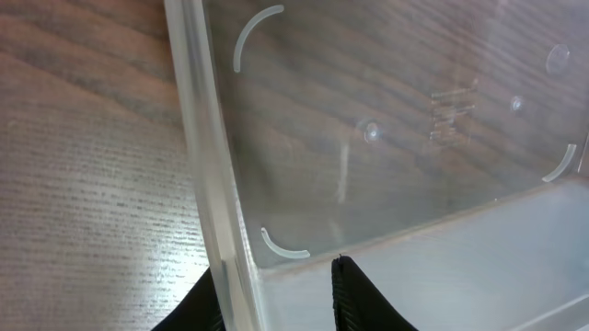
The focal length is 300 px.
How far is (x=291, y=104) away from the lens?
164 millimetres

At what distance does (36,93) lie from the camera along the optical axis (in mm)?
125

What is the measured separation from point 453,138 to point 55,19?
232 mm

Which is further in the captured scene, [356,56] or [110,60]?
[356,56]

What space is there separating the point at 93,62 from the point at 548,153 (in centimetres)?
33.1

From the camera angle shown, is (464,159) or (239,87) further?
(464,159)

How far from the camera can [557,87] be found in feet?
0.761

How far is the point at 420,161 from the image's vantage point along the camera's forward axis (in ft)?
0.681

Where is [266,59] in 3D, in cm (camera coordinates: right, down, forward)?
(-1.5, -5.5, 15.2)

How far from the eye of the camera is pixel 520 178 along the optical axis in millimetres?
251

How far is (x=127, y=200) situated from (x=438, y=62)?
198 millimetres

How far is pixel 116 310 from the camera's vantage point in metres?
0.167

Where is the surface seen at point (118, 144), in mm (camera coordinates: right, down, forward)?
(-85, -10, 142)

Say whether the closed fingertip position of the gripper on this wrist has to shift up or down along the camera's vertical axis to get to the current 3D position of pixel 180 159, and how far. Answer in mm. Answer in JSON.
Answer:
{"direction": "up", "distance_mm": 37}

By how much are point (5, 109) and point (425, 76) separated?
21.6 cm

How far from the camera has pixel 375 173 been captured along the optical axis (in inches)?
7.79

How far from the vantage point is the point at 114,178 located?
0.146 metres

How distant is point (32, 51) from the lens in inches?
4.76

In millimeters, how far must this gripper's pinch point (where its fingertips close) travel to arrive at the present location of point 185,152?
90

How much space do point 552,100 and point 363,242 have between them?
19.0 cm

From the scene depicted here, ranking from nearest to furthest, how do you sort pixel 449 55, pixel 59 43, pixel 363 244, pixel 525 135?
1. pixel 59 43
2. pixel 449 55
3. pixel 363 244
4. pixel 525 135

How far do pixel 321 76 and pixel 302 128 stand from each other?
1.19 inches

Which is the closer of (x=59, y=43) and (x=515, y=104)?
(x=59, y=43)

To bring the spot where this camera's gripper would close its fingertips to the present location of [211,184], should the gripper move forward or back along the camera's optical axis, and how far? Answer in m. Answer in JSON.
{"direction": "forward", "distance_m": 0.067}

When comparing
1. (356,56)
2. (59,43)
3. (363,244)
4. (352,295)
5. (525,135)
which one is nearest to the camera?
(352,295)

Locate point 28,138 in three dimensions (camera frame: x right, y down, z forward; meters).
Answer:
(-0.117, -0.012, 0.129)

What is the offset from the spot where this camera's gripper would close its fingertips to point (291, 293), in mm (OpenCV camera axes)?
(-3, 54, 108)
